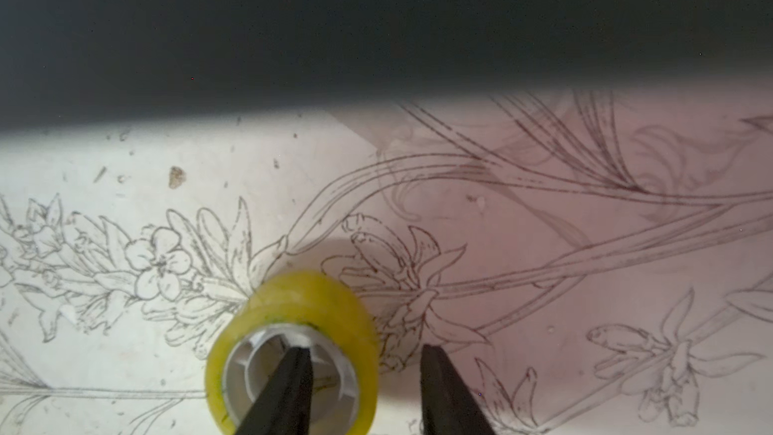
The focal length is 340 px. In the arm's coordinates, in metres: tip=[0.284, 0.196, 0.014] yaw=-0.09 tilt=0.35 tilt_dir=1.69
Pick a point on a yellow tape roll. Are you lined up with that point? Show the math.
Yellow tape roll: pixel (311, 297)
Spot straight below the gripper: (369, 368)
Gap right in the image ~ -0.016 m
Gap up in the image ~ 0.021 m
Image right, in the arm's axes = (cos(yaw), sin(yaw)) = (cos(-0.09), sin(-0.09)) = (0.996, -0.090)
Image up, in the arm's axes = (-sin(yaw), cos(yaw)) = (0.090, 0.996)
Move = gap right * image right + gap up * image up = -0.016 * (0.996, -0.090) + 0.021 * (0.090, 0.996) = (-0.014, 0.022) m
Target = tip + move = (0.284, 0.196) + (-0.014, 0.022) = (0.270, 0.218) m
Distance to move = sqrt((-0.014)**2 + 0.022**2) = 0.026 m
Lined up (within 0.02 m)? 0.026 >= 0.02, so no
